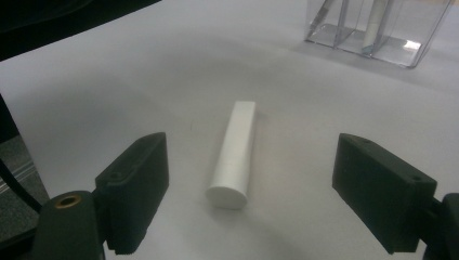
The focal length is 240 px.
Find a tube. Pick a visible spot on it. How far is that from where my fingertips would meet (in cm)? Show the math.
Where the fingertips would meet: at (247, 143), depth ≈ 11.2 cm
Tube: at (235, 157), depth ≈ 15.9 cm
Forward = object depth − fingertip depth = 15.9 − 11.2 = 4.7 cm
Right of the fingertips ≈ -0.5 cm
Down from the fingertips ≈ 1.2 cm
Total distance = √(forward² + right² + down²) = √(4.7² + (-0.5)² + 1.2²) = 4.9 cm
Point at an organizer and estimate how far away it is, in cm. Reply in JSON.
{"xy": [380, 33], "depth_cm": 23.6}
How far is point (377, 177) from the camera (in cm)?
7.5
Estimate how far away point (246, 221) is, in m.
0.15
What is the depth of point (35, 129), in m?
0.24
